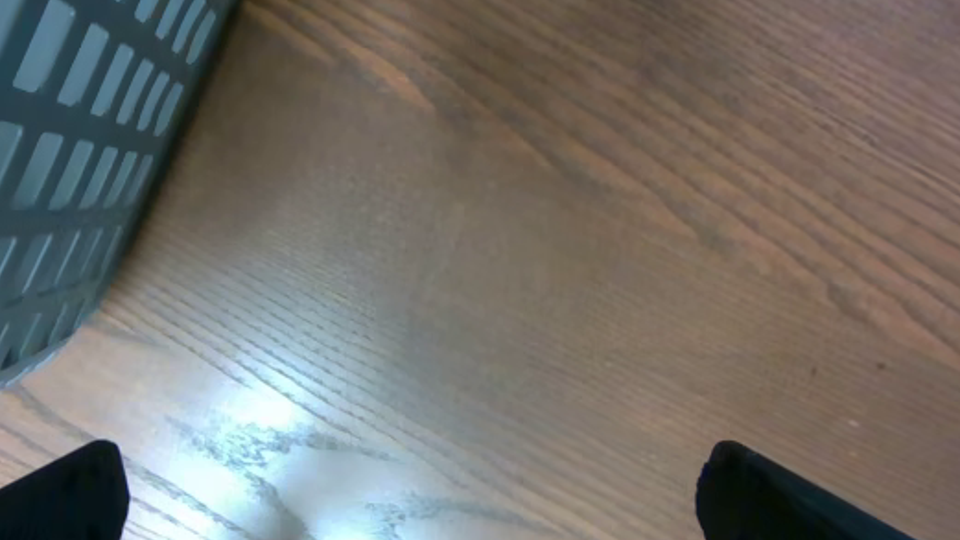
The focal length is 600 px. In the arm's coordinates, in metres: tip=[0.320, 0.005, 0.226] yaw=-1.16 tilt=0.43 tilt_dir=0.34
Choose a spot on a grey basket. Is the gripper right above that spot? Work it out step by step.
Grey basket: at (19, 41)
Spot straight below the gripper: (392, 311)
Gap right in the picture ≈ -0.097 m
Gap up in the picture ≈ 0.087 m
Picture right, in the arm's axes = (cos(yaw), sin(yaw)) = (cos(-1.16), sin(-1.16)) = (0.399, -0.917)
Picture up, in the arm's axes = (-sin(yaw), cos(yaw)) = (0.917, 0.399)
Move = gap right × picture right + gap up × picture up = -0.097 × (0.399, -0.917) + 0.087 × (0.917, 0.399) = (0.041, 0.124) m
Goal = tip + move = (0.320, 0.005) + (0.041, 0.124) = (0.361, 0.129) m
Distance to move = √(0.041² + 0.124²) = 0.131 m
Lined up (within 0.02 m)? 0.131 ≥ 0.02, so no
